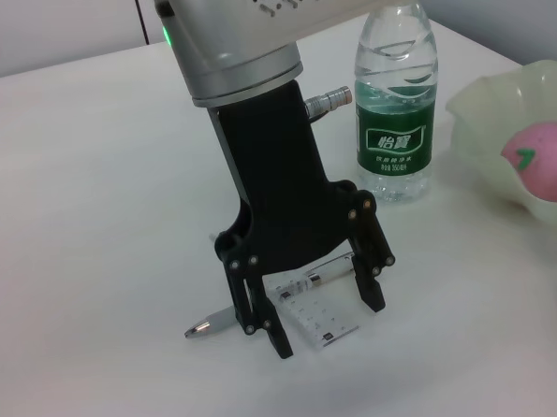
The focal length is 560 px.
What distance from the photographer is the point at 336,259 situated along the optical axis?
401 mm

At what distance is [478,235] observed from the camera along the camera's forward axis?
0.416 m

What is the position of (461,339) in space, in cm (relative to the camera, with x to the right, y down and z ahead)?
(11.0, 7.9, 34.2)

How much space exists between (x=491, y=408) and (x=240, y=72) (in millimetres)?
220

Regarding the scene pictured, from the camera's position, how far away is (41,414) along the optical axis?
332mm

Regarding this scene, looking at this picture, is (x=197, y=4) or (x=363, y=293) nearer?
(x=197, y=4)

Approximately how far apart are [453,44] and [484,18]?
0.229ft

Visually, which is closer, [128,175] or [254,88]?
[254,88]

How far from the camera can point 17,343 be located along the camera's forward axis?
1.242ft

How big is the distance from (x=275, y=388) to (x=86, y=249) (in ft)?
0.681

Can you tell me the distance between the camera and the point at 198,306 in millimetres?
387

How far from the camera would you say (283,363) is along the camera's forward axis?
342 millimetres

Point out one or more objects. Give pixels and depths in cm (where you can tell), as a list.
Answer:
- plate (478, 150)
- pen (208, 326): 36.2 cm
- peach (544, 160): 40.0 cm
- ruler (315, 321): 36.5 cm
- bottle (396, 122): 41.1 cm

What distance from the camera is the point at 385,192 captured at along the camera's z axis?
0.452 metres

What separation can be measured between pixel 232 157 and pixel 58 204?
1.028 feet

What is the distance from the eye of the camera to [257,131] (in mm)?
246

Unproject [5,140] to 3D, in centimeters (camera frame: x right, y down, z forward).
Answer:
(-29.3, -7.3, 62.0)
